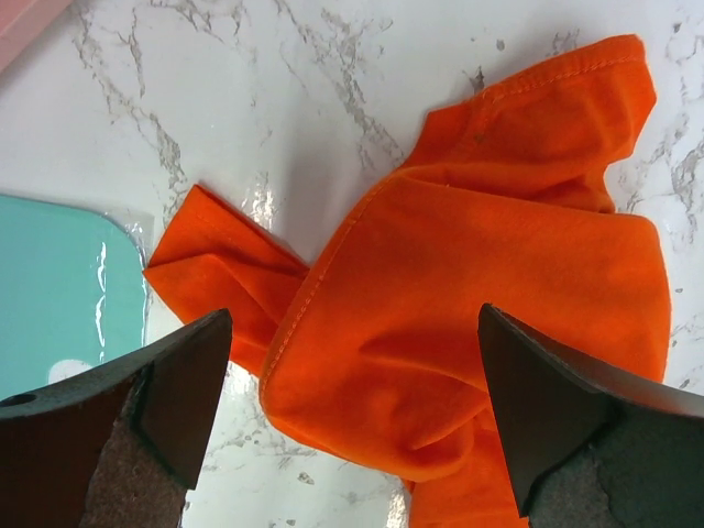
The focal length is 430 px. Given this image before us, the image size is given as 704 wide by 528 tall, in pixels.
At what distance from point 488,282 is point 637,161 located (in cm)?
11.9

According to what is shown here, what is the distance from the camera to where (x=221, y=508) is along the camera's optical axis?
261mm

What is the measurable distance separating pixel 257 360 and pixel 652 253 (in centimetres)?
18.7

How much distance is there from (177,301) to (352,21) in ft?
0.523

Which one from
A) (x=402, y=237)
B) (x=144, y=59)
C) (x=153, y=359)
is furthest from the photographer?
(x=144, y=59)

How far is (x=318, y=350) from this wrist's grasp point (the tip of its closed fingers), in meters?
0.032

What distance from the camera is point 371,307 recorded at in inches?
6.87

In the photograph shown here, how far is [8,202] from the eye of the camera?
0.699ft

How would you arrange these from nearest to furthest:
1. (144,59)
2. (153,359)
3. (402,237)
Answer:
1. (153,359)
2. (402,237)
3. (144,59)

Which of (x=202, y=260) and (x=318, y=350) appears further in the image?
(x=202, y=260)

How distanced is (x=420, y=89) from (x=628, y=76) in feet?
0.289

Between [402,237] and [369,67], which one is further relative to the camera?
[369,67]

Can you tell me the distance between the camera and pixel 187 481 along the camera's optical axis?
11.0 cm

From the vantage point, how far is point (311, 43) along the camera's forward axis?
0.200 meters

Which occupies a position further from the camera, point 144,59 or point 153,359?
point 144,59

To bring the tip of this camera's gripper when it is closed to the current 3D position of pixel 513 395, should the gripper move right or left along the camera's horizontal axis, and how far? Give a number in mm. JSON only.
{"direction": "right", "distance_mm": 44}

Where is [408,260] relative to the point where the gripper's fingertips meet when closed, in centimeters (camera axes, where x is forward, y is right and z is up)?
(2.3, 2.2, 2.1)

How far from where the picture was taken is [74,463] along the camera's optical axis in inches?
2.63

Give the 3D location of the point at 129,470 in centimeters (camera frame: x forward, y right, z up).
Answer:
(8.3, -4.4, -4.0)

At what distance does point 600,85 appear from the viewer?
180 millimetres

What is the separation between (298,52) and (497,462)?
0.235 m

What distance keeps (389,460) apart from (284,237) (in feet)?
0.384

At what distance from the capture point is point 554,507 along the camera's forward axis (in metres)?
0.092

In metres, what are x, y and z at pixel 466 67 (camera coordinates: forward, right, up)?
(0.205, 0.052, 0.095)

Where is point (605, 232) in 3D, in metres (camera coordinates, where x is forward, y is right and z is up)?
(0.168, 0.097, 0.013)

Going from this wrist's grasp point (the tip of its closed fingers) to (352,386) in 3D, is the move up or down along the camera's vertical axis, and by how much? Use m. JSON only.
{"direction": "down", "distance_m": 0.032}

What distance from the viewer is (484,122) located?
0.646 feet
